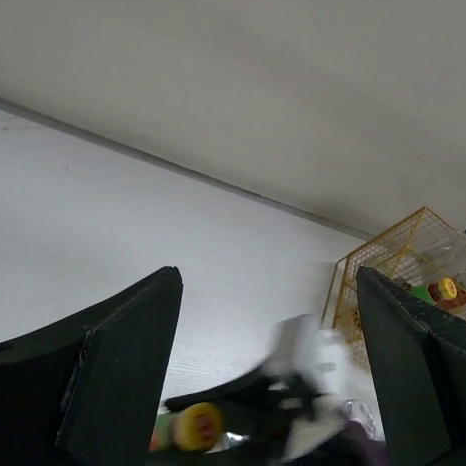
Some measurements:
how much left or right till im lined up with the yellow cap at [198, 426] Answer: left 55mm
